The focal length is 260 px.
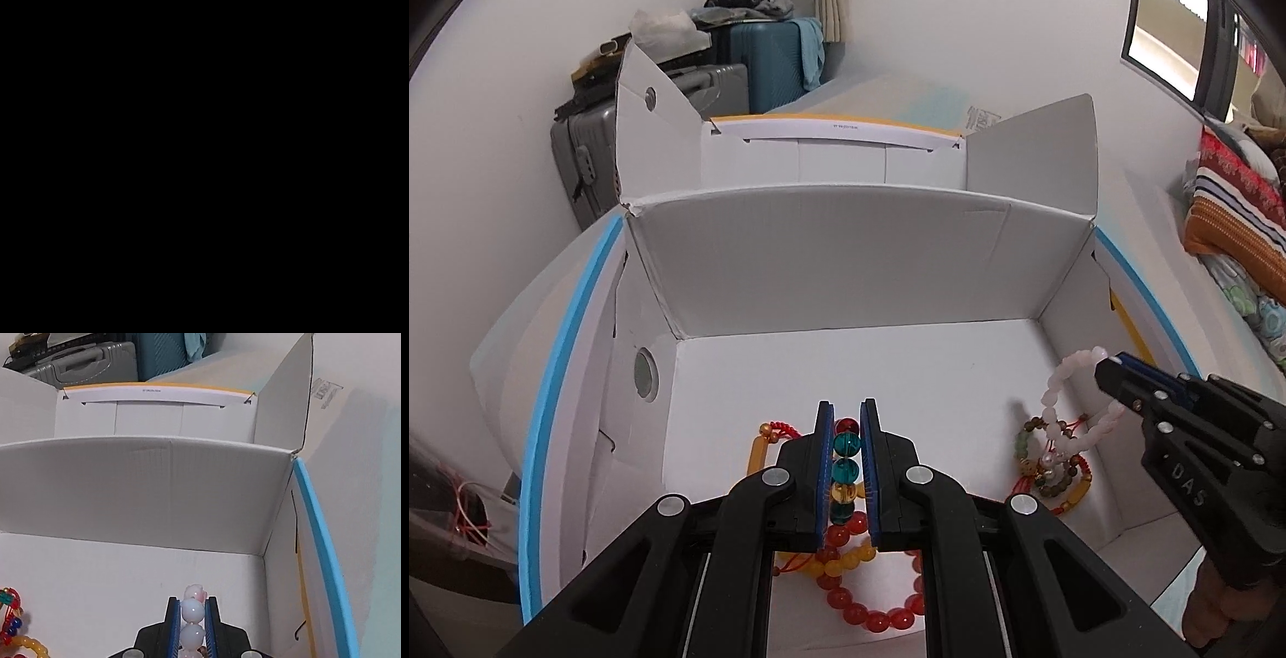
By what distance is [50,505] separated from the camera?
0.23 meters

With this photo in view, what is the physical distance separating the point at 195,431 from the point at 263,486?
230 mm

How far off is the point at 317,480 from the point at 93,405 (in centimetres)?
38.0

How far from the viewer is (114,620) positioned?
0.20 metres

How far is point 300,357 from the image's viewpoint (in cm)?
20.6

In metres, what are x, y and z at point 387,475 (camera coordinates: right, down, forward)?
(0.374, -0.059, 0.437)

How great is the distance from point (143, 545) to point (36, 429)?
0.27m

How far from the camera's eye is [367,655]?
17.1 cm

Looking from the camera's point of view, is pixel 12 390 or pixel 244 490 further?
pixel 12 390

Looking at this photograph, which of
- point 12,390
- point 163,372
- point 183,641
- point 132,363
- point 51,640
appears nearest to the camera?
point 183,641

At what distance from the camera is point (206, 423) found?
406 mm

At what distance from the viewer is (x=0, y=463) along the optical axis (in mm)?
200

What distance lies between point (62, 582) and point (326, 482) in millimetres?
385

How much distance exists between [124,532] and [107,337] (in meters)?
0.84

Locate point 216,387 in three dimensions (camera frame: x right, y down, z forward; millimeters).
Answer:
(27, -177, 408)

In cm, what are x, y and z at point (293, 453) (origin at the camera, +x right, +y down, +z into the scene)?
(6.8, -3.3, 18.6)

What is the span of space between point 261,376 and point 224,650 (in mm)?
886

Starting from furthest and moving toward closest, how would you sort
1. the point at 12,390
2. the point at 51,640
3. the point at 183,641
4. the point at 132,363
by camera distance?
the point at 132,363
the point at 12,390
the point at 51,640
the point at 183,641

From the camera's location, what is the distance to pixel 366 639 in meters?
0.18

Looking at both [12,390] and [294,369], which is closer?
[294,369]

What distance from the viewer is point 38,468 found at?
0.20 meters

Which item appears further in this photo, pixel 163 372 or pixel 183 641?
pixel 163 372

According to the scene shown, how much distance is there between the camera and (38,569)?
0.23 meters
